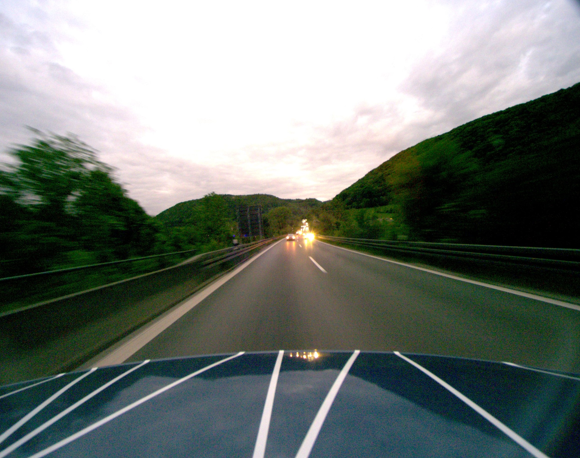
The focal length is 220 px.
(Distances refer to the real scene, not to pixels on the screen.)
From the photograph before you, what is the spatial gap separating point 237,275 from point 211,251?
17.6m

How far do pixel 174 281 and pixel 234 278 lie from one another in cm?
353

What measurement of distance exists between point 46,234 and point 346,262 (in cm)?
2209

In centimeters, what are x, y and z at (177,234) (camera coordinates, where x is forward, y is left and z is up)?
(2196, 1125, -55)

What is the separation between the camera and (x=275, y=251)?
23056mm

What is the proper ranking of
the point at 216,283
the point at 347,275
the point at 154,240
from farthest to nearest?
1. the point at 154,240
2. the point at 347,275
3. the point at 216,283

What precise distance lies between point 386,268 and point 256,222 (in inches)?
1264

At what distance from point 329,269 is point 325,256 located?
6472 millimetres

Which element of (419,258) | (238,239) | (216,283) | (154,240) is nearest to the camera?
(216,283)

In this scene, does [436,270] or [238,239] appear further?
[238,239]

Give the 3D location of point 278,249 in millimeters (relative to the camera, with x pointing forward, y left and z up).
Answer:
(25068, 1376, -2310)

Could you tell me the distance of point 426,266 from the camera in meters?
10.4

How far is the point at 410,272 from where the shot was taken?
31.4 ft

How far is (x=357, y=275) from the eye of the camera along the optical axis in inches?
360

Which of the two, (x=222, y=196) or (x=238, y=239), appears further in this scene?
(x=238, y=239)

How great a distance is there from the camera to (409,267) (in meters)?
10.9

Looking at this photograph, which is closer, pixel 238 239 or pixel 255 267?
pixel 255 267

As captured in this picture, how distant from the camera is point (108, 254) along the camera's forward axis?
1892 centimetres

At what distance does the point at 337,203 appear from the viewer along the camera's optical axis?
7670cm

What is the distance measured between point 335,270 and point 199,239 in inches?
1250

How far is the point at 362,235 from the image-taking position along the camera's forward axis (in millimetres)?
27127

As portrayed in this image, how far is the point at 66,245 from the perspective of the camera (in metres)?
16.5

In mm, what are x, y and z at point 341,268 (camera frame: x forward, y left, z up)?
(11208, -2558, -1963)
